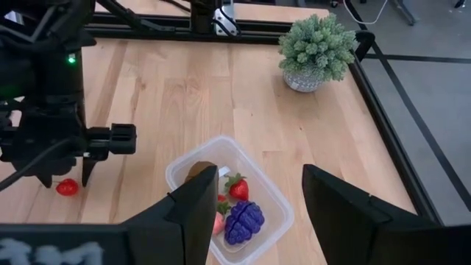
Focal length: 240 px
from the fingertips, is the strawberry at (237, 187) under 200 millimetres away
No
